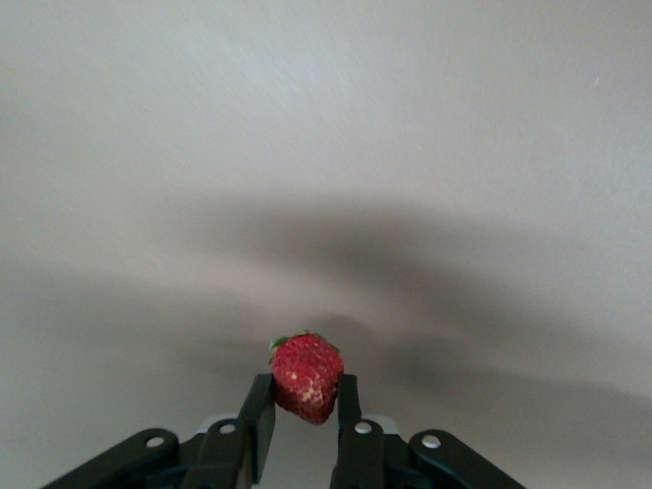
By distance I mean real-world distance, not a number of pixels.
est. distance the point at (393, 172) to the point at (513, 321): 11 cm.
the point at (496, 299)–the point at (377, 75) distance: 13 cm.
the point at (279, 156) camera range: 19 cm.
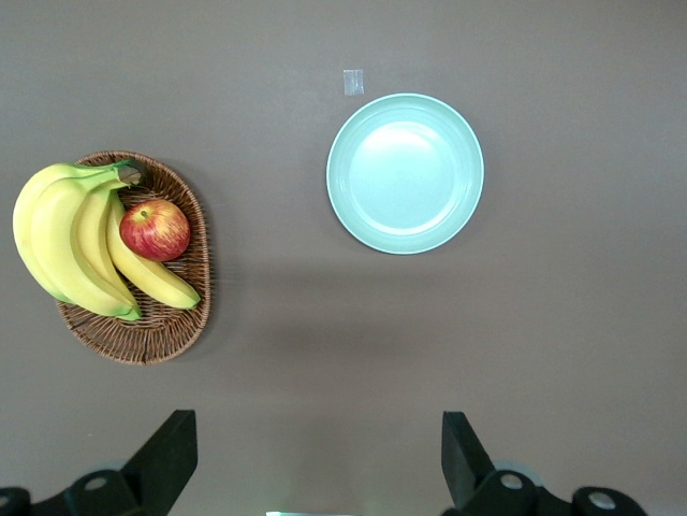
est. distance the point at (520, 246) to the point at (379, 22): 34 cm.
the point at (512, 92)–the point at (649, 440) distance: 55 cm.
the point at (654, 119) camera range: 53 cm.
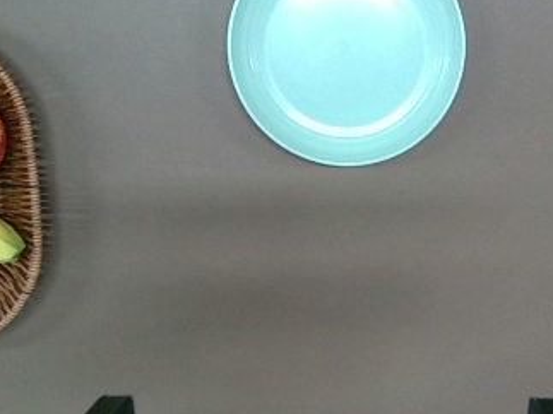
est. distance the point at (487, 125) to the point at (445, 284): 15 cm.
the point at (14, 62)–the point at (540, 67) distance: 45 cm.
the point at (445, 284) camera range: 61 cm.
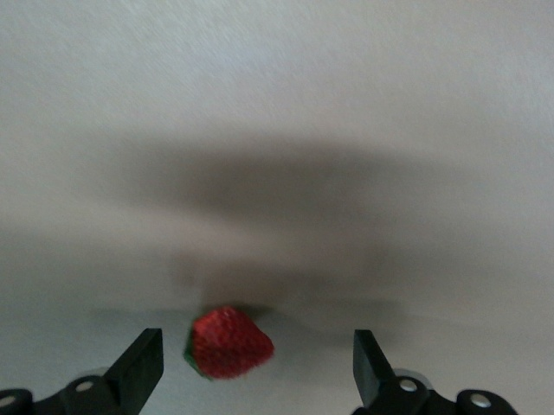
est. distance the point at (75, 305) to the point at (441, 139): 18 cm.
the point at (350, 116)–the point at (318, 271) distance: 7 cm.
the point at (300, 280) camera range: 16 cm.
